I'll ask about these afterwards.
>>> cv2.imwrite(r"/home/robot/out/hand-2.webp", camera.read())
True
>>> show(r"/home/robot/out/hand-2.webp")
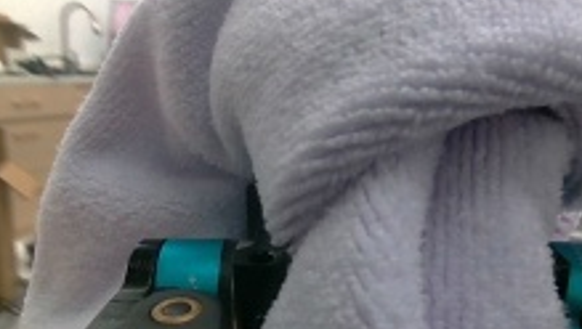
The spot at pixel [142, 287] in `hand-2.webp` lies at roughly 8.7 cm from the camera.
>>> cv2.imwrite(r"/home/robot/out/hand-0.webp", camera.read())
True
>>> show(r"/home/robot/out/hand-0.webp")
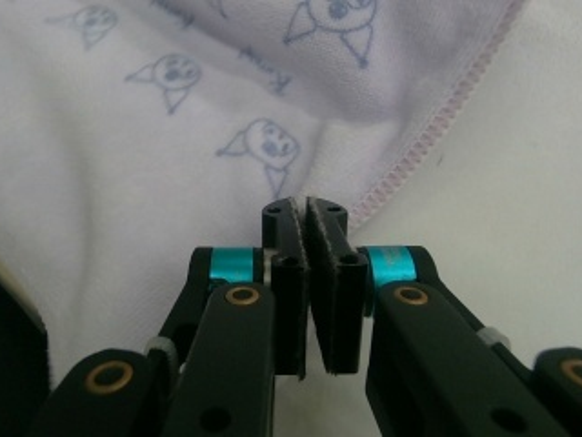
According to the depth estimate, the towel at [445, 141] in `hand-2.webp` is 7.3 cm from the camera.
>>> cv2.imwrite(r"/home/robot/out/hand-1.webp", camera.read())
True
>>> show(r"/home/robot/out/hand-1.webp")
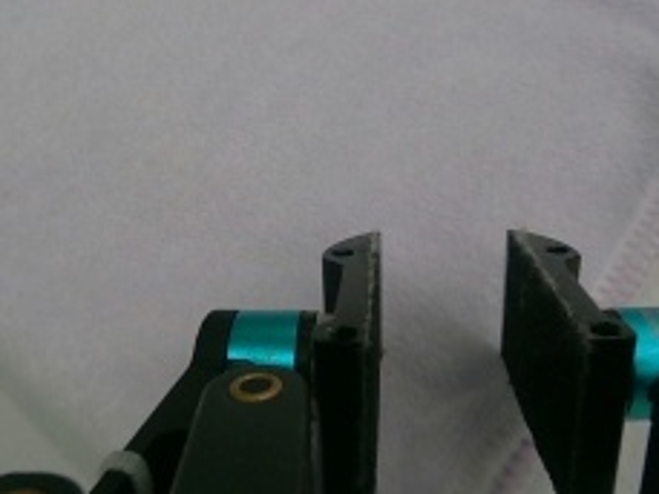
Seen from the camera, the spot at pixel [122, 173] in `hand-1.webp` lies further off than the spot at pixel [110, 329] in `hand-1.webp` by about 2.7 cm.
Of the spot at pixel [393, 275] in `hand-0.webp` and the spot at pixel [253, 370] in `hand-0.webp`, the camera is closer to the spot at pixel [253, 370] in `hand-0.webp`.
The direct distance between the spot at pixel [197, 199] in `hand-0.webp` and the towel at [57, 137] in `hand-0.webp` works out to 5.7 cm.
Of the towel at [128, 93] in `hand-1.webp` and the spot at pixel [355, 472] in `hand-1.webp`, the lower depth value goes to the spot at pixel [355, 472] in `hand-1.webp`.
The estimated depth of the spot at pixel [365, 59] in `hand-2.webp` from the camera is 7.1 cm.
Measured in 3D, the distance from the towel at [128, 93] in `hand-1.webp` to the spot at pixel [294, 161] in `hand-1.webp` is 5.8 cm.
